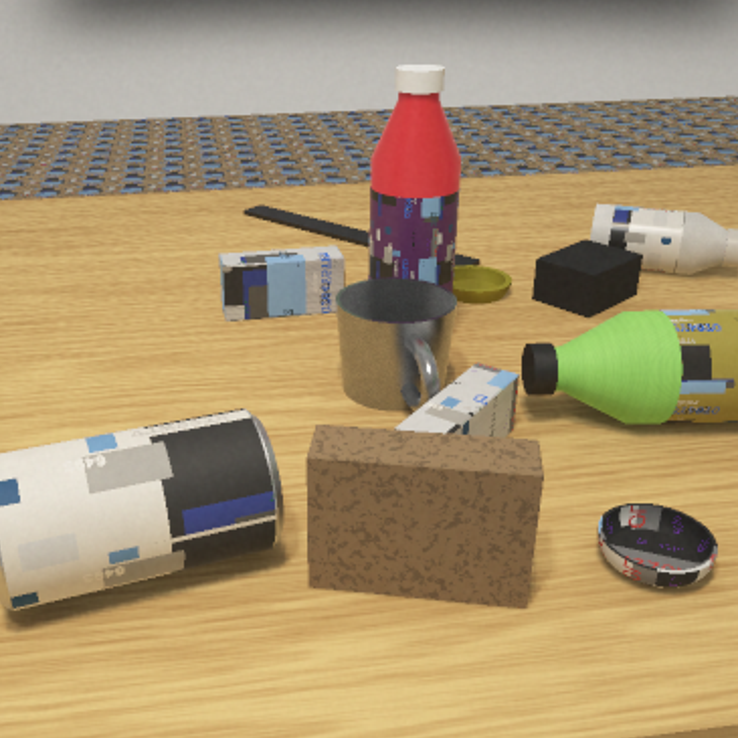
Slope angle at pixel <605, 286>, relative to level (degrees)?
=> 89°.
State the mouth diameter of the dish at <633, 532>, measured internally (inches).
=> 1.9 inches.
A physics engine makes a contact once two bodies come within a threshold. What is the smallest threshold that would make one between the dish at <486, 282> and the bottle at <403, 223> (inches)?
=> 1.8 inches.
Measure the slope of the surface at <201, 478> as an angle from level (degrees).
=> 47°.
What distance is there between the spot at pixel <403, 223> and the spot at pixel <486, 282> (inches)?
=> 6.9 inches.
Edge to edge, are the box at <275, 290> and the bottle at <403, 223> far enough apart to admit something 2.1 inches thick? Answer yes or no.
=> No.
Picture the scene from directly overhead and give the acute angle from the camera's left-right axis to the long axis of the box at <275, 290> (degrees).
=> 14°.
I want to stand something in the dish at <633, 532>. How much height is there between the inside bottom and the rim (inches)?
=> 0.4 inches.
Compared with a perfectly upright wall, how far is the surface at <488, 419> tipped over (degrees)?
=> 1°.
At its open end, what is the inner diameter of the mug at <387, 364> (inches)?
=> 2.7 inches.
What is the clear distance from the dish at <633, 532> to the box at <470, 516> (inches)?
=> 1.4 inches.
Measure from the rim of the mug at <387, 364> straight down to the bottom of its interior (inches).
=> 2.1 inches.
